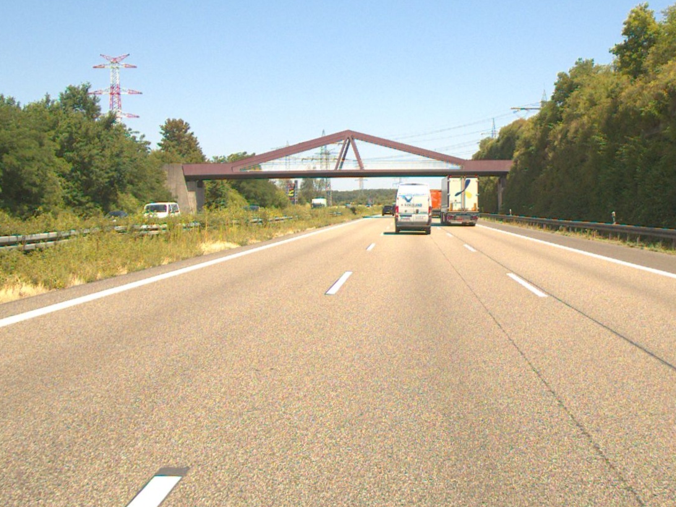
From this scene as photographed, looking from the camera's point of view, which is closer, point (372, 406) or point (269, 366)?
point (372, 406)

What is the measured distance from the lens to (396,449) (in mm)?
6280

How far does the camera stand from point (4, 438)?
682cm

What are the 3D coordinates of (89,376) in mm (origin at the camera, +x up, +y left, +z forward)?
(-1025, 2159, 9060)

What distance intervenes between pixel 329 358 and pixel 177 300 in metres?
6.42

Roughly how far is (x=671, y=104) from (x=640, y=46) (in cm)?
1464

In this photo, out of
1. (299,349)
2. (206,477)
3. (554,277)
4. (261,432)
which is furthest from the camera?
(554,277)

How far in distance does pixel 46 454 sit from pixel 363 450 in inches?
75.6

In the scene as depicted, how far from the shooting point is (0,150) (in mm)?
81512

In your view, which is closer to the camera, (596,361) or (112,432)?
(112,432)

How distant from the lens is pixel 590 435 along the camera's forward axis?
263 inches

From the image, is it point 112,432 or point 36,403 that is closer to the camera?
point 112,432

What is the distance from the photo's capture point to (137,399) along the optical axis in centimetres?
802

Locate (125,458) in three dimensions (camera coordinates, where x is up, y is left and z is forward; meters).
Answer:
(-1.16, 1.26, 6.18)

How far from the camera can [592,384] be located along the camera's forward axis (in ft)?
27.9

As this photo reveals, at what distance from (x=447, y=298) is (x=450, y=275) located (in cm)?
569

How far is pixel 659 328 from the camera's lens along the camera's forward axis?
12520 millimetres

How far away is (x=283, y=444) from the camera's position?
6572 mm

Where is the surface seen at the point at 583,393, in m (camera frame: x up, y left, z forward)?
(-1.10, -2.02, 8.12)

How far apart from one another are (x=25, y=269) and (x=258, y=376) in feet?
39.0

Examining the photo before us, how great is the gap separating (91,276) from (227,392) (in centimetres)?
1268

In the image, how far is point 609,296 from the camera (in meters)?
17.1

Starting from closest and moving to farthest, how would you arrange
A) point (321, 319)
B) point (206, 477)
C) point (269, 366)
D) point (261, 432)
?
point (206, 477) → point (261, 432) → point (269, 366) → point (321, 319)
